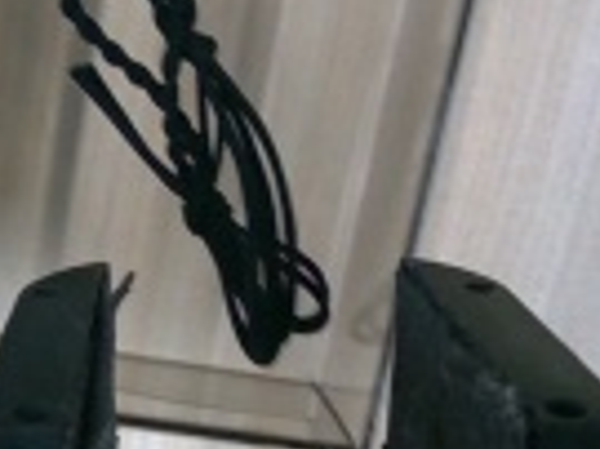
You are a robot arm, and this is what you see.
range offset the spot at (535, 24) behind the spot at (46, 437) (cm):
11
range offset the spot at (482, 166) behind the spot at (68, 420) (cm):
11
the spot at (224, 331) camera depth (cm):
18
